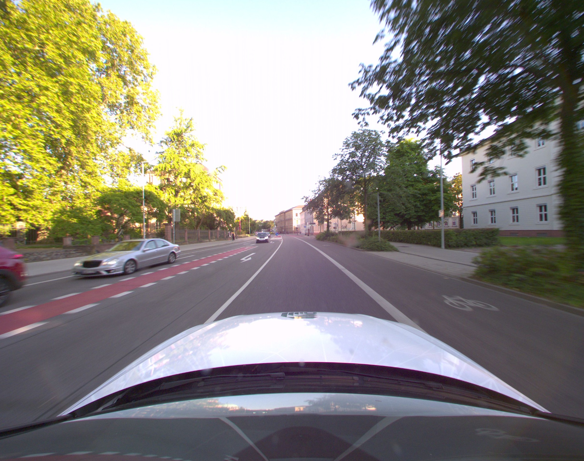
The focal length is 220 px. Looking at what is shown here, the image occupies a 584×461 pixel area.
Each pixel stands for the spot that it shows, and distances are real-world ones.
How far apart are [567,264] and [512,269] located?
1123 millimetres

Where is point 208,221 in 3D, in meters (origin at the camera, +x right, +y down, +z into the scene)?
(-16.66, -1.53, 41.62)

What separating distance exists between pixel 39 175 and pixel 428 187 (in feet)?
138

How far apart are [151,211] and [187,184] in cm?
717

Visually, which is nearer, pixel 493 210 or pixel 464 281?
pixel 464 281

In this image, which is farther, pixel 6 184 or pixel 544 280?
pixel 6 184

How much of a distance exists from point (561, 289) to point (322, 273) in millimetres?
5579

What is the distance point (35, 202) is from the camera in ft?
79.8

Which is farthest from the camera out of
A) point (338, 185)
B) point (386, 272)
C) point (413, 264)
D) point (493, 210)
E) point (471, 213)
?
point (471, 213)

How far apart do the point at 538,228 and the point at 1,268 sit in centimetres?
3918

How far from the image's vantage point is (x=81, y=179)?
116 ft

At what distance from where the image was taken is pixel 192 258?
46.9 feet

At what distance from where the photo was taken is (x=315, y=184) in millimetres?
35746

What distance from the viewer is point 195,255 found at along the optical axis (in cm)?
1601

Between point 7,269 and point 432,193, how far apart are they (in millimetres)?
31867

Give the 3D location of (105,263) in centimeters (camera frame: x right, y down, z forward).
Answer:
(-710, 126, 815)

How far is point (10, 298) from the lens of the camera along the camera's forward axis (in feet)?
16.8

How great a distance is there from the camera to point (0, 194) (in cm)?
1969

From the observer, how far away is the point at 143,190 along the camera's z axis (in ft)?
71.7

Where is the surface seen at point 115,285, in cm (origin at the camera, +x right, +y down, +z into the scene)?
(-575, 176, 695)

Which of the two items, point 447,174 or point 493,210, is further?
point 493,210

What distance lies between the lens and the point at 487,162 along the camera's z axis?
21.0 feet

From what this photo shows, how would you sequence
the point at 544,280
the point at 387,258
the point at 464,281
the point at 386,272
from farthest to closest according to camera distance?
1. the point at 387,258
2. the point at 386,272
3. the point at 464,281
4. the point at 544,280
